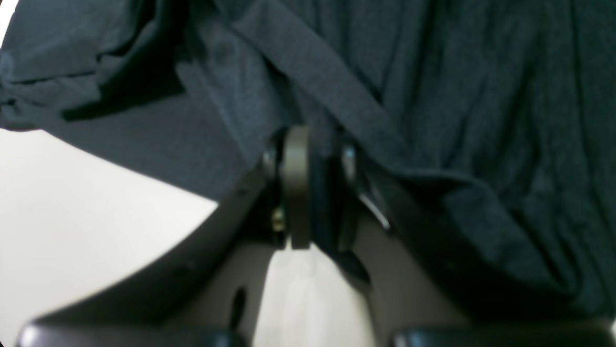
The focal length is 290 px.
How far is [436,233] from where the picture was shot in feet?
0.214

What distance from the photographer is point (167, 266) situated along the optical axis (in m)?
0.058

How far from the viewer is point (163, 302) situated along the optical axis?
0.049m

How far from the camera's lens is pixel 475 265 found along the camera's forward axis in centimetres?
5.6

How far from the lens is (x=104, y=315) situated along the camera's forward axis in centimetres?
4.7
